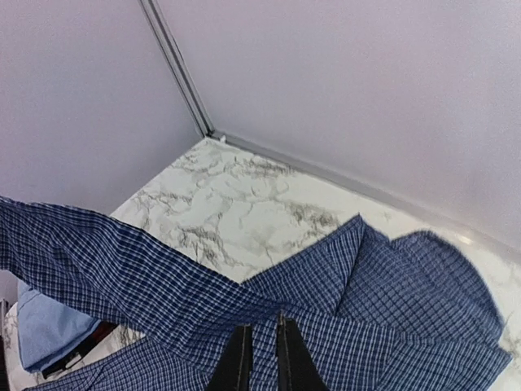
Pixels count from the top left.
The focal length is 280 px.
How far must the arm move sideways so the gripper is aligned with the cloth at (391, 314)?
Answer:
right: 5.7 inches
i need the depth for the cloth at (391, 314)
Answer:
9.9 inches
